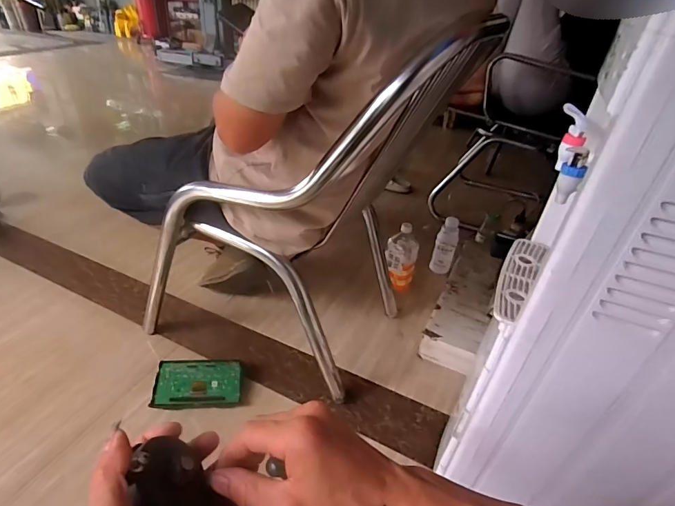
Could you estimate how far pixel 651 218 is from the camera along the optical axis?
1.297ft

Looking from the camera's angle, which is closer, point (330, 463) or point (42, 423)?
point (330, 463)

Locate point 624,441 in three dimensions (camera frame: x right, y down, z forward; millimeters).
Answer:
(335, 225, 515)

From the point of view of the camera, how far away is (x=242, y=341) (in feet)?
3.506

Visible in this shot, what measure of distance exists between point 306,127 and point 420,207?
1.124m

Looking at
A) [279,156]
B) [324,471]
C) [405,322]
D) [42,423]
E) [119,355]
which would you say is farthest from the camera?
[405,322]

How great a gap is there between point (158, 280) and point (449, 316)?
0.740 meters

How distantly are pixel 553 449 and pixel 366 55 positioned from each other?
1.872 feet

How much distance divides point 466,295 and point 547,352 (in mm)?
678

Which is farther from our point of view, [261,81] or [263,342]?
[263,342]

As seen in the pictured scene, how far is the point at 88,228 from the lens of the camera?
5.822 feet

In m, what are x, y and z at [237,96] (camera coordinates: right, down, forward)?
(-0.140, -0.213, 0.563)

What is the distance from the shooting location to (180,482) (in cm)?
25.5

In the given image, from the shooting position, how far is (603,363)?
1.578ft

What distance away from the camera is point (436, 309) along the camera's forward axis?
1.115 meters

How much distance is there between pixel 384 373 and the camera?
1035 mm

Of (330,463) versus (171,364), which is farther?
(171,364)

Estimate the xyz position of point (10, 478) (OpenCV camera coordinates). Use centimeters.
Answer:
(-65.7, 45.4, 73.1)

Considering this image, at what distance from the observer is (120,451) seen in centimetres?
23.2

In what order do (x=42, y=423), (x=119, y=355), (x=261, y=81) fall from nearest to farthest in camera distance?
(x=261, y=81), (x=42, y=423), (x=119, y=355)

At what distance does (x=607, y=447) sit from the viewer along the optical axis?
0.531 m

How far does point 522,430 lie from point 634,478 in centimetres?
12.9

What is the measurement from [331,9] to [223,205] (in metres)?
0.395
